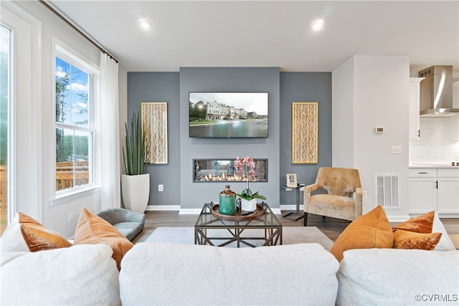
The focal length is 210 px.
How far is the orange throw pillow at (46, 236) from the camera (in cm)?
79.7
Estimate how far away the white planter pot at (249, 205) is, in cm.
220.3
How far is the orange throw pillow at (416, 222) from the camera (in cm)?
94.6
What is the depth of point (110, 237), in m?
0.93
